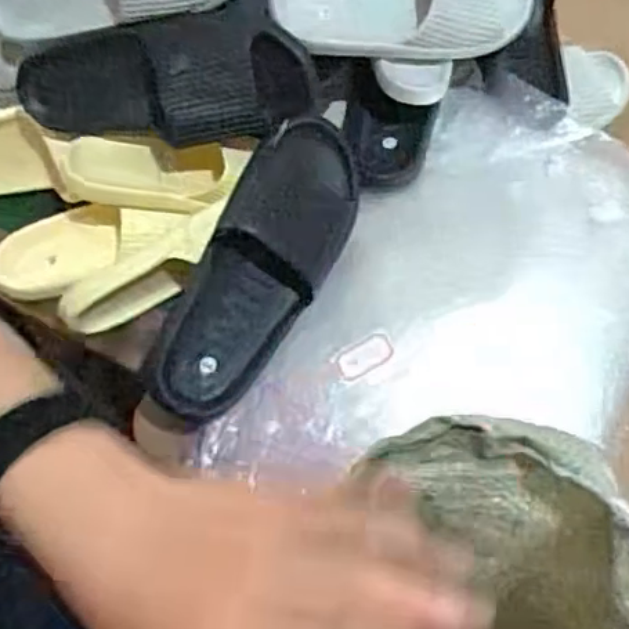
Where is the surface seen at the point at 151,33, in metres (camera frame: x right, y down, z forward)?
(-0.153, -0.265, 0.743)

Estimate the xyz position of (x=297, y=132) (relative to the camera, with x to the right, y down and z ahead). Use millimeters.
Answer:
(-15, -168, 719)

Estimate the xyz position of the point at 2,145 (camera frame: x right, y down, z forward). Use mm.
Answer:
(-324, -177, 848)

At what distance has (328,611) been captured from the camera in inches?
11.35

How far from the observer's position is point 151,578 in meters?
0.316

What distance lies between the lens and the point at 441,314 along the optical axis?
2.369 feet

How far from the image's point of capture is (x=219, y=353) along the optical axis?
70.4 cm

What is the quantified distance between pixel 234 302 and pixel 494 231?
259mm

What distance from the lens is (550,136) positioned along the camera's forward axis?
78.6cm

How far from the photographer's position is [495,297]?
2.363ft

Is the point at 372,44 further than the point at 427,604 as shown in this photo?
Yes

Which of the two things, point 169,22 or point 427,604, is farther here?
point 169,22

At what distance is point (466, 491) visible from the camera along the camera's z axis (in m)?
0.354

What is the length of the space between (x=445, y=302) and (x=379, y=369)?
9.0 centimetres

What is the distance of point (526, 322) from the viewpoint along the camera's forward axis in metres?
0.704

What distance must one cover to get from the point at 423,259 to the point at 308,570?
488mm

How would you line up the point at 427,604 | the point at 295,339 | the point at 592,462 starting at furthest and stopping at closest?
the point at 295,339 → the point at 592,462 → the point at 427,604

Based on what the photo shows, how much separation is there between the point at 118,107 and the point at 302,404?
34.0 cm

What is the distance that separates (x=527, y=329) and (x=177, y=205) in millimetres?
356

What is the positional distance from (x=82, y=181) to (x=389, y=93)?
311 millimetres

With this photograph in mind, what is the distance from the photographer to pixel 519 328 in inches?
27.70

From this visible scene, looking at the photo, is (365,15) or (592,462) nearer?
(592,462)

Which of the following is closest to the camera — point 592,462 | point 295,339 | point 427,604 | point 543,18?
point 427,604
